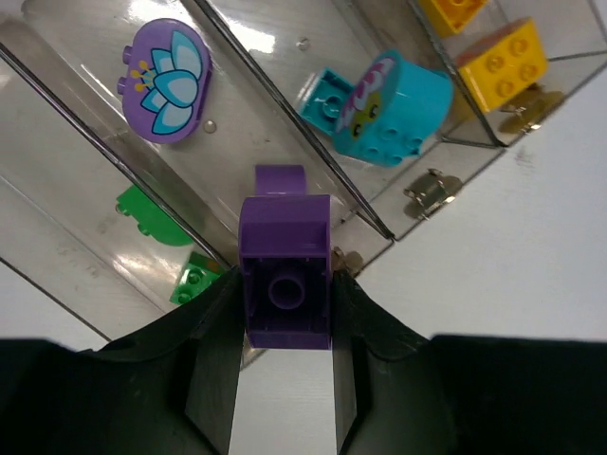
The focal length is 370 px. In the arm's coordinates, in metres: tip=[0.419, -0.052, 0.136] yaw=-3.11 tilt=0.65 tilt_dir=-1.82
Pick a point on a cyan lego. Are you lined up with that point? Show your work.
Cyan lego: pixel (377, 120)
Going straight down, the gripper lands at: (286, 275)
Error right in the image ≈ 0.051 m
Error up in the image ≈ 0.061 m
Image right, in the arm's axes = (cos(yaw), sin(yaw)) = (cos(-3.11), sin(-3.11)) = (-1.000, -0.032)
Image up, in the arm's axes = (-sin(yaw), cos(yaw)) = (0.032, -1.000)
Move = error right · image right + error up · image up = 0.051 · (-1.000, -0.032) + 0.061 · (0.032, -1.000) = (-0.049, -0.063) m
Target = tip + move = (0.419, -0.052) + (-0.049, -0.063) = (0.370, -0.115) m
Length of the move = √((-0.049)² + (-0.063)²) = 0.080 m
Lined up (within 0.02 m)? 0.080 ≥ 0.02, so no
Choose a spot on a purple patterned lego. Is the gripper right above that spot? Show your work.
Purple patterned lego: pixel (163, 87)
Going straight down, the gripper lands at: (286, 275)
Error right in the image ≈ -0.052 m
Error up in the image ≈ 0.079 m
Image right, in the arm's axes = (cos(yaw), sin(yaw)) = (cos(-3.11), sin(-3.11)) = (-1.000, -0.032)
Image up, in the arm's axes = (-sin(yaw), cos(yaw)) = (0.032, -1.000)
Move = error right · image right + error up · image up = -0.052 · (-1.000, -0.032) + 0.079 · (0.032, -1.000) = (0.055, -0.077) m
Target = tip + move = (0.419, -0.052) + (0.055, -0.077) = (0.474, -0.129) m
Length of the move = √(0.055² + (-0.077)²) = 0.095 m
Lined up (within 0.02 m)? 0.095 ≥ 0.02, so no
